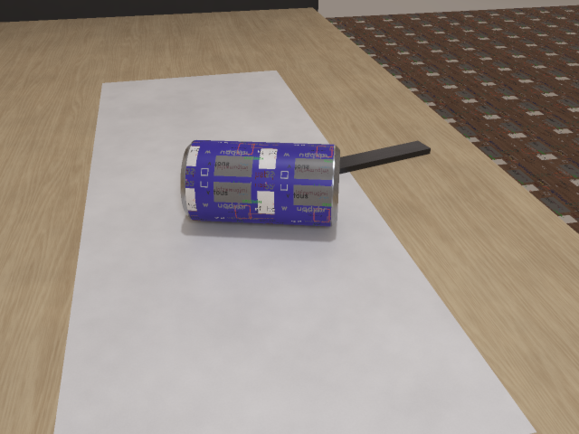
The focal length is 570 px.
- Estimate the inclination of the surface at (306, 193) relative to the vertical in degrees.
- 16°
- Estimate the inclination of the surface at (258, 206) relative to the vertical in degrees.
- 6°
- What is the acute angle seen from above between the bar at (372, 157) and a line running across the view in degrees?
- 25°
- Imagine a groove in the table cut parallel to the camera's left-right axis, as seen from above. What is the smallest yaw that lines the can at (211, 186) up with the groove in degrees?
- 5°
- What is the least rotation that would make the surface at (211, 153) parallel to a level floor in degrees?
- 21°
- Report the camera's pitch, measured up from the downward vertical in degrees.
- 59°
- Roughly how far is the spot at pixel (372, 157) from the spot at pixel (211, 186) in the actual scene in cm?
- 20 centimeters
